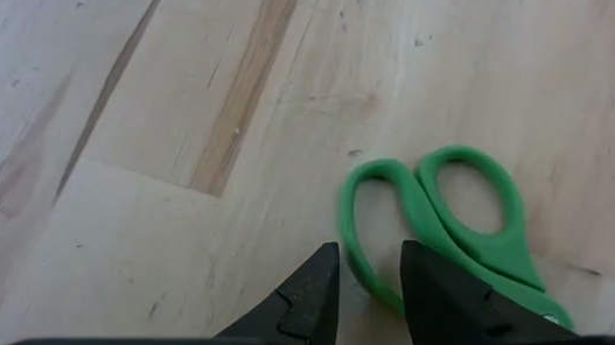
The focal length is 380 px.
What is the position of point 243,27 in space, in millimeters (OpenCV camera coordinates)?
(-21, -49, 132)

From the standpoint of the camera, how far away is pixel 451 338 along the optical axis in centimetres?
6.7

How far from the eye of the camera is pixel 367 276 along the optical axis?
10.7 cm

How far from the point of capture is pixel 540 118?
0.127 meters

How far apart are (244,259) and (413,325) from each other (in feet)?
0.164

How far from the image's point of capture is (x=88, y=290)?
4.14 inches

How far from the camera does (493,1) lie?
141 millimetres

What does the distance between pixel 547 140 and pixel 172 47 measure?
130mm

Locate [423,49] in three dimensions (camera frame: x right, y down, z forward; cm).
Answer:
(4.1, -4.3, 13.3)

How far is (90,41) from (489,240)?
14.0 cm

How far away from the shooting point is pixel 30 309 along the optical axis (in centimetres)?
10.3

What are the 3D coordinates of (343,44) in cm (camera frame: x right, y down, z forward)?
(1.3, -4.4, 13.2)

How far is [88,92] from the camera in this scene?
12.2 centimetres

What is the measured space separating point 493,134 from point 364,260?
62 mm

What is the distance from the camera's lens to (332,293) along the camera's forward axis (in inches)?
3.19

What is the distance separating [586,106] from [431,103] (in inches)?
2.29

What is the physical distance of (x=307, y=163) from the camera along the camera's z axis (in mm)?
118

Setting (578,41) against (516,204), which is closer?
(516,204)

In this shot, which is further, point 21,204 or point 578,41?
point 578,41

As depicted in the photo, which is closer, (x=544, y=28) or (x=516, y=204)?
(x=516, y=204)

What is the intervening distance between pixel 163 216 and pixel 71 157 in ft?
0.108
